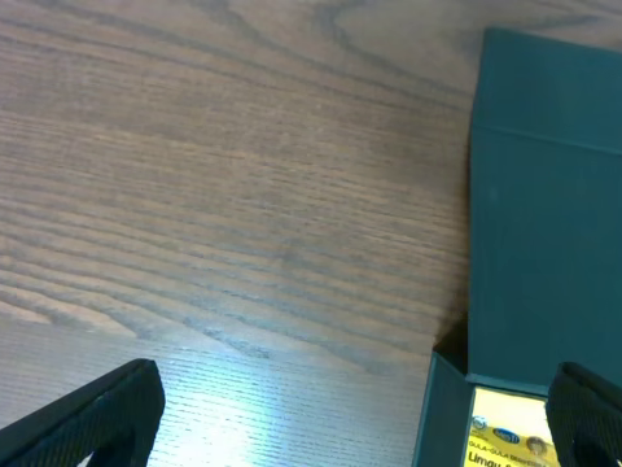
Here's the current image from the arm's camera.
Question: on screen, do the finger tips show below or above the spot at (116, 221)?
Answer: Below

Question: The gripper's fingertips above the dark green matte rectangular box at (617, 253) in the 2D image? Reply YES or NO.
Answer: NO

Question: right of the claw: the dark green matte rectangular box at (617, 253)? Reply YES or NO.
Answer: YES

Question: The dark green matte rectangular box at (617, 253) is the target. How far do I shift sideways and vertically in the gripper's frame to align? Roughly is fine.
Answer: Right by 0.17 m and down by 0.06 m

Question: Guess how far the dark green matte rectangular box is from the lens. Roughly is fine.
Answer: Around 0.27 m

